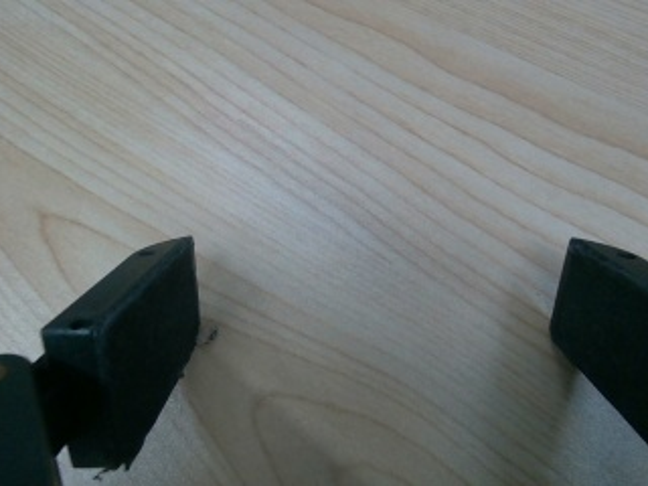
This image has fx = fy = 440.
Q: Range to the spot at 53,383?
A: 0.061m
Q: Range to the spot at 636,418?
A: 0.068m
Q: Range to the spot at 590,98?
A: 0.133m
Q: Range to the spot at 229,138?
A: 0.129m
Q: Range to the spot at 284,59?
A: 0.143m
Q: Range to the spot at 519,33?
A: 0.147m
